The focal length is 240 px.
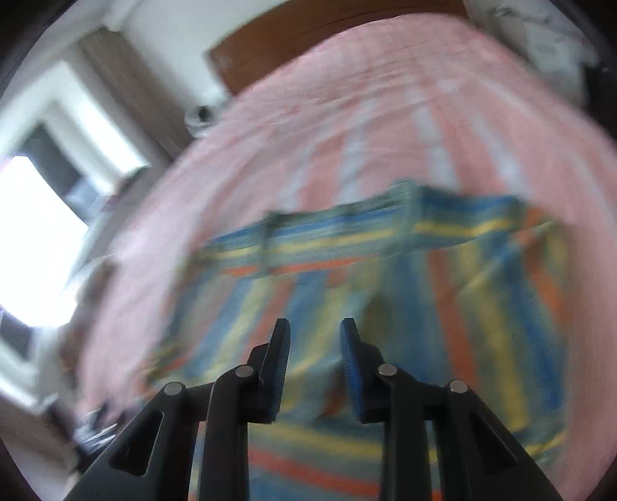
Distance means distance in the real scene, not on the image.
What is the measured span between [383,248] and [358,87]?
57.7cm

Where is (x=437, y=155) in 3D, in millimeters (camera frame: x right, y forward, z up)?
(145, 225, 124)

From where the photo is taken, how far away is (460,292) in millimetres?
134

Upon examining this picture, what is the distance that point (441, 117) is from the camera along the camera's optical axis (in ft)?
0.881

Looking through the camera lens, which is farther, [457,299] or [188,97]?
[188,97]

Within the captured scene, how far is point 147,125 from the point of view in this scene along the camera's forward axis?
58.62 inches

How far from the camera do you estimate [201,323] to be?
0.230 meters

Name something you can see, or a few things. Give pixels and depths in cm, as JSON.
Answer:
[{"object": "striped garment", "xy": [385, 289], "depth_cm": 16.4}]

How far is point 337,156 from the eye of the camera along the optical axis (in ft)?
1.011

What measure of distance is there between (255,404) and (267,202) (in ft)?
0.922

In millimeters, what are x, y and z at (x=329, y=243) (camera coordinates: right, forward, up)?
(17, 216, 19)

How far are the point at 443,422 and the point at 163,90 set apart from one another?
2.599 meters

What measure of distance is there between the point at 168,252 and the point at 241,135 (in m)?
0.468

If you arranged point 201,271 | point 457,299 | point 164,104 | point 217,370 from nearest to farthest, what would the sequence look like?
point 457,299 → point 217,370 → point 201,271 → point 164,104

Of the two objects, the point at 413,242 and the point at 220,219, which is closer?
the point at 413,242

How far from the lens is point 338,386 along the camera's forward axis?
137 mm

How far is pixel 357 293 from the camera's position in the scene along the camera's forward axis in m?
0.173

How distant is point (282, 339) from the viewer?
99 millimetres
